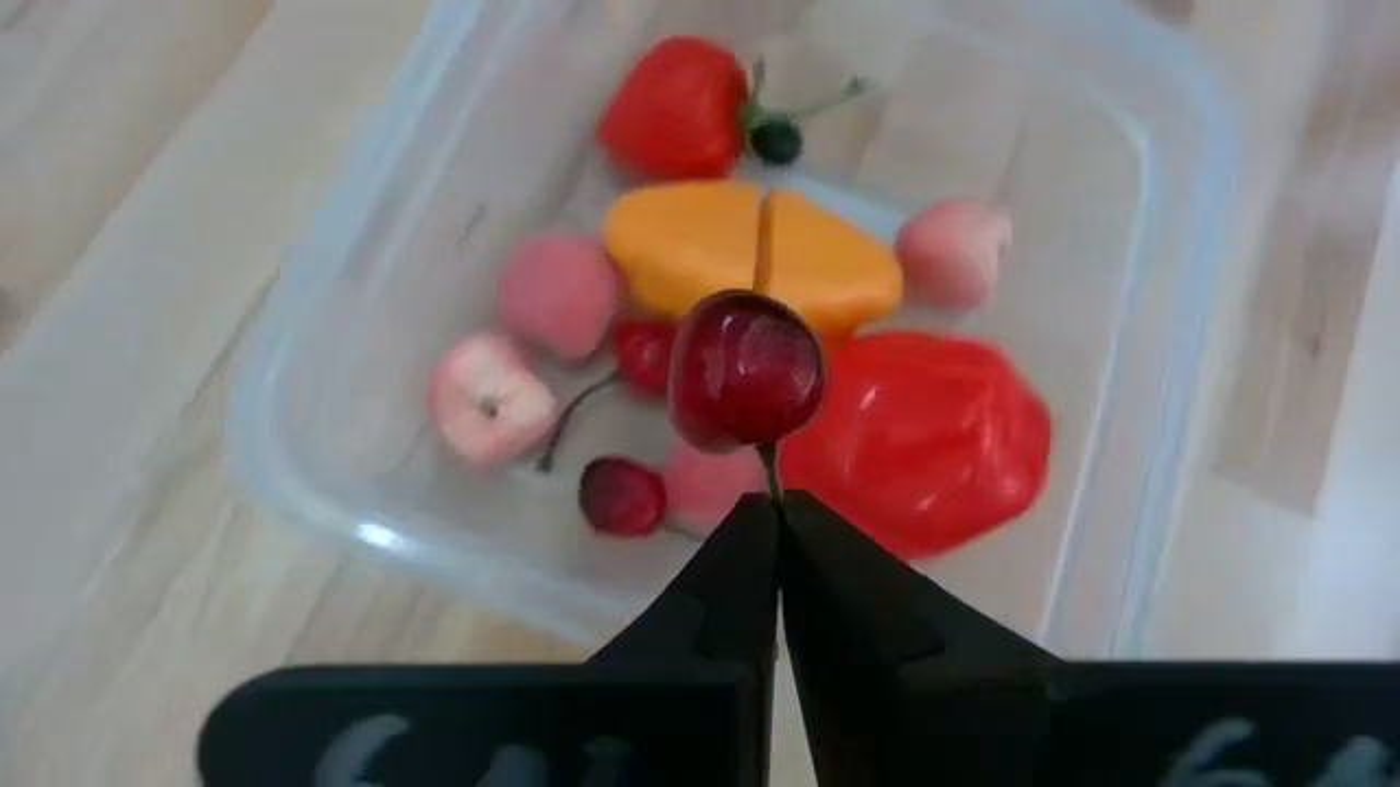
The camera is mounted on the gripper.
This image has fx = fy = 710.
Looking at the picture, what's the actual width of the dark red cherry? Reply in plain English.
Best guess: 0.8 in.
In this image, which is closer: the strawberry or the dark red cherry? Reply in plain English.
The dark red cherry is the nearer one.
